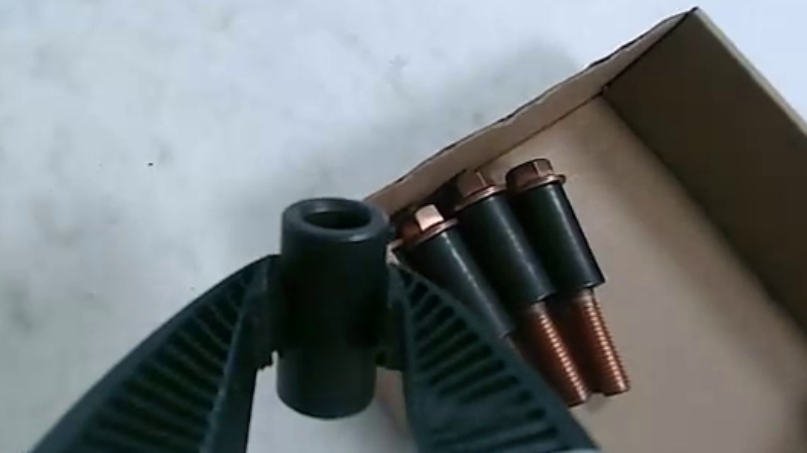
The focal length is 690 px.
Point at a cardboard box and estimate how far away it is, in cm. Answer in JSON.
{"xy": [729, 159], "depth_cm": 23.8}
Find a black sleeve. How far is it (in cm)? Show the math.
Pixel: (330, 319)
Endpoints: (328, 418), (336, 199)
Apparent span = √((336 - 328)² + (418 - 199)²) = 219 px
Physical span ≈ 4.1 cm
Depth = focal length × physical span / apparent span = 690 × 4.1 / 219 = 12.9 cm
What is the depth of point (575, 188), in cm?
24.7
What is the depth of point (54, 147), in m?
0.207
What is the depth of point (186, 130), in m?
0.220
